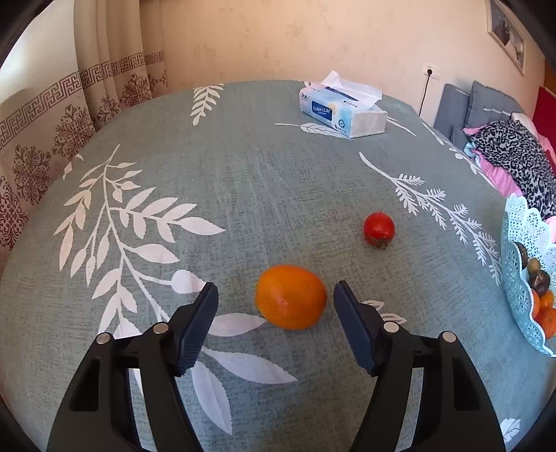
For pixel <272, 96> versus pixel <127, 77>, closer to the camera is pixel <272, 96>.
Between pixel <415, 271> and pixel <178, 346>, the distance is 7in.
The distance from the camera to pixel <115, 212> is 7in.
